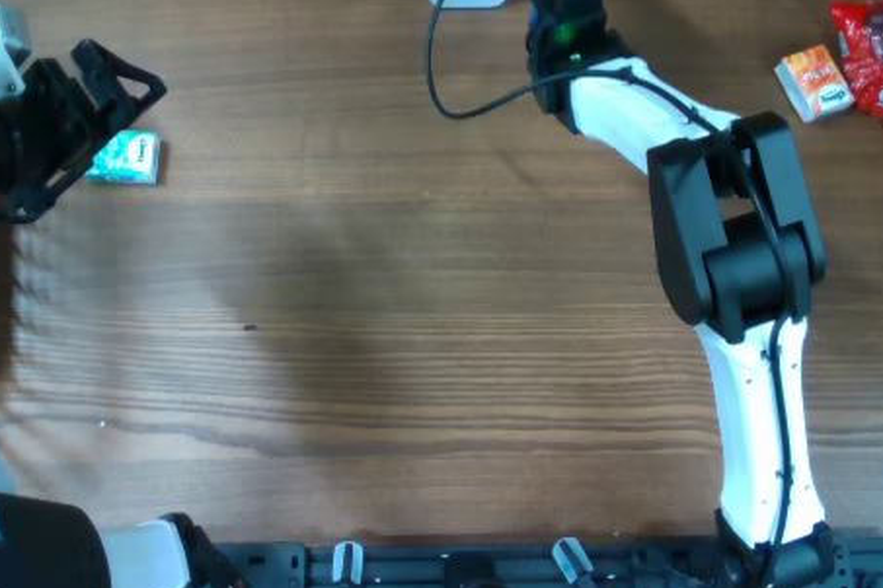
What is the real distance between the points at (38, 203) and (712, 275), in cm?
49.5
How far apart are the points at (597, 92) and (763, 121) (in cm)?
16.0
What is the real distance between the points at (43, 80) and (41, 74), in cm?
0.4
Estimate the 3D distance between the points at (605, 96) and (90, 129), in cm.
38.5
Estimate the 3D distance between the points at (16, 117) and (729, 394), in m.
0.527
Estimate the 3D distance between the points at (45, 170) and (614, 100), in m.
0.422
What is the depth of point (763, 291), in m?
0.587
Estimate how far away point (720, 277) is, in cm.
57.8
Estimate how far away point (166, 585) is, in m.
0.644
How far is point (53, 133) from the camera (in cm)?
61.5
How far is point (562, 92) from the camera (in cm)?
77.4
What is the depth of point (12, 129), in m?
0.585
